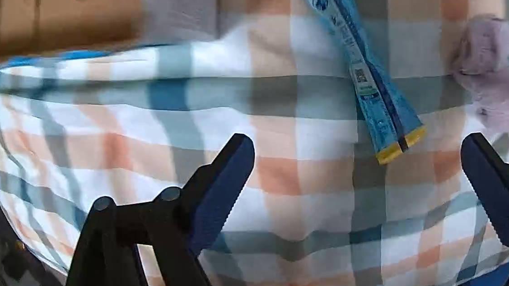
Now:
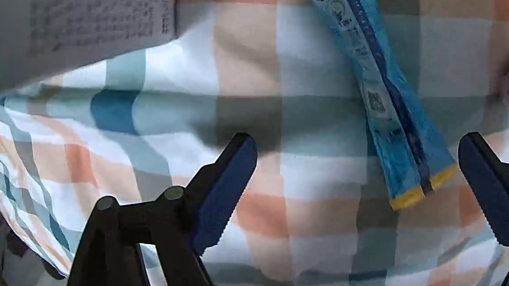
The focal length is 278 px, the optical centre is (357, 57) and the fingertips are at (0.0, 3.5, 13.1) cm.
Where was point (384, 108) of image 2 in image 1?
[366, 79]
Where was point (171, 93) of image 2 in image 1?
[214, 77]
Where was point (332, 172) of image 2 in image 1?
[332, 134]
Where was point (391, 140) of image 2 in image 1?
[372, 102]
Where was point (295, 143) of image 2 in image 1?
[305, 110]
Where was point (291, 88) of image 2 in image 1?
[302, 70]
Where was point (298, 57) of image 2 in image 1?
[306, 49]
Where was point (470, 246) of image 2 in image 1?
[454, 211]
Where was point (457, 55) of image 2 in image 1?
[417, 46]
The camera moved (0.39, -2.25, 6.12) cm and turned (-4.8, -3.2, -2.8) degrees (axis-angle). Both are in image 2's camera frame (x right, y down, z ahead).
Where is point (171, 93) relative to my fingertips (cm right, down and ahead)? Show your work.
In image 1: (214, 77)
Lens distortion: too large to triangulate
Depth by eye ≈ 11.2 cm
Right of the camera ≈ -9.0 cm
Down from the camera ≈ 1.7 cm
Offset = (right, down, depth) − fingertips = (-9.0, 1.7, 11.2) − (0.0, 3.5, 13.1) = (-9.0, -1.8, -1.9) cm
Between the fingers? no
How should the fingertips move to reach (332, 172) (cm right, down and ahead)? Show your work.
In image 1: (332, 134)
Lens distortion: small
Without the rotation = (332, 134) rotated by (4.8, 3.2, 2.8) degrees = (345, 108)
Shift in y = 108 − 172 = -64 px
Pixels from centre = 108 − 57 = 51 px
Depth = (focal length × move down − pixels from centre × move ahead) / shift = (278 × (-2.25) − 51 × 6.12) / (-64) = (-625.5 − 312.12) / (-64) = -937.62 / (-64) = 14.7 cm
Right of the camera ≈ -1.4 cm
Down from the camera ≈ 6.5 cm
Offset = (right, down, depth) − fingertips = (-1.4, 6.5, 14.7) − (0.0, 3.5, 13.1) = (-1.4, 3.0, 1.6) cm
Between the fingers? no
